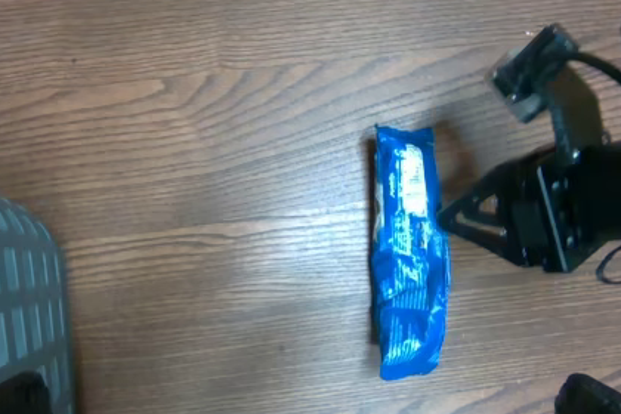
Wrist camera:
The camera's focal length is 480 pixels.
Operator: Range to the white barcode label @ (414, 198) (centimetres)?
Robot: I'd say 36.7 cm.
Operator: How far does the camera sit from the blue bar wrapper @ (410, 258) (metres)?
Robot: Approximately 0.362 m.
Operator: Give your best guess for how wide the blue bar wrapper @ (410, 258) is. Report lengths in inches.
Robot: Just about 2.3 in.
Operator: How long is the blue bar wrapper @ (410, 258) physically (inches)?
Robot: Around 7.3 in, longest side.
